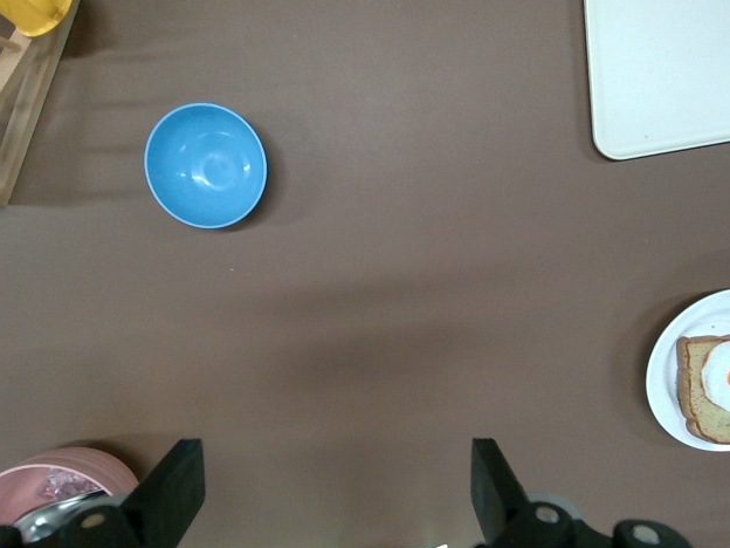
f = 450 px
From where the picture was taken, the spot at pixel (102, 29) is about 0.518m away.
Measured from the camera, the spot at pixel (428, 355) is 0.591m away.
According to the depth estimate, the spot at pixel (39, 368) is 0.596m from the camera.
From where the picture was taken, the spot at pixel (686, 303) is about 0.578m away.
